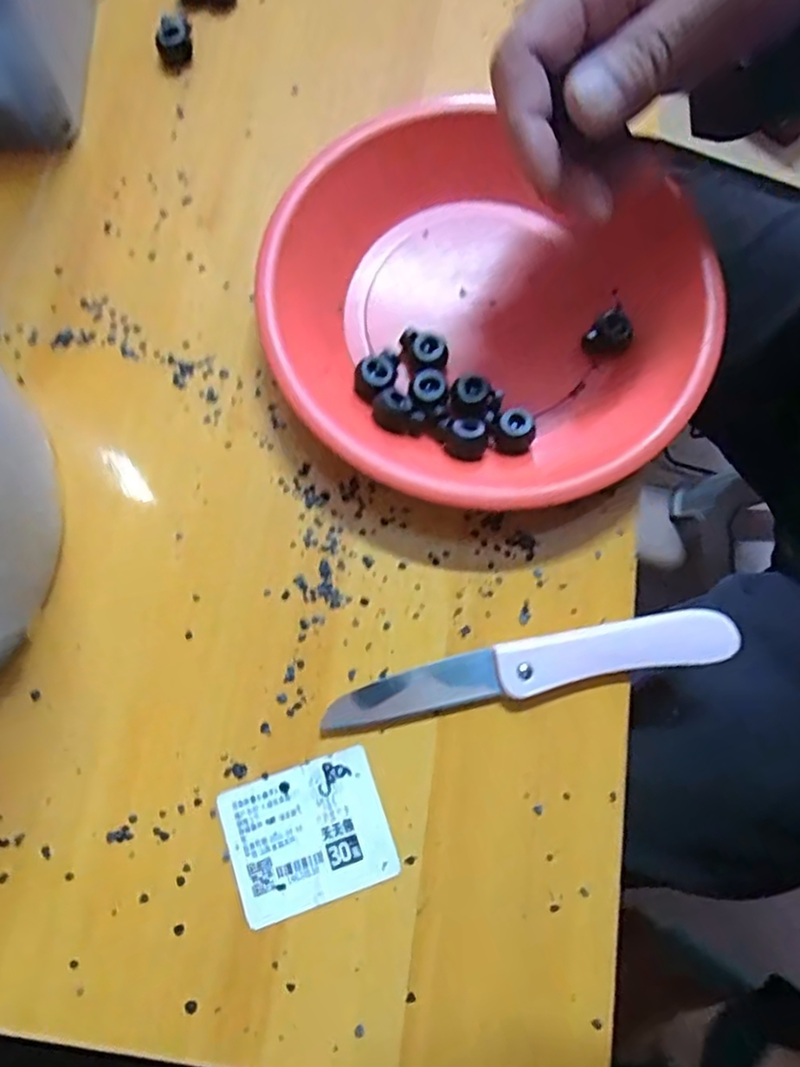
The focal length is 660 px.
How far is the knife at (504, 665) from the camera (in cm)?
26.5
